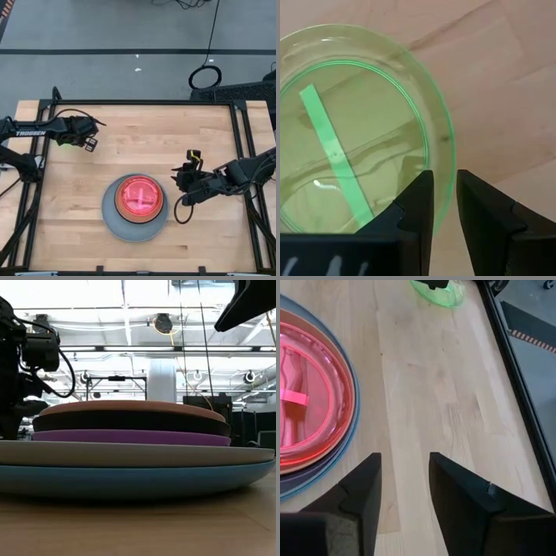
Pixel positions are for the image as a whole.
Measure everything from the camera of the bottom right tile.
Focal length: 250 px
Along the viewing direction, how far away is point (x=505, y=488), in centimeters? 41.6 cm
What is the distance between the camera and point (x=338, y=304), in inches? 14.8 in
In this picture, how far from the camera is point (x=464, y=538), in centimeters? 7.4 cm
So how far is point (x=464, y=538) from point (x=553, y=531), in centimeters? 3.6 cm
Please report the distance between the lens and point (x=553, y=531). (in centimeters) 4.3 cm
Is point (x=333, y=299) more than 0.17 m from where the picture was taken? Yes
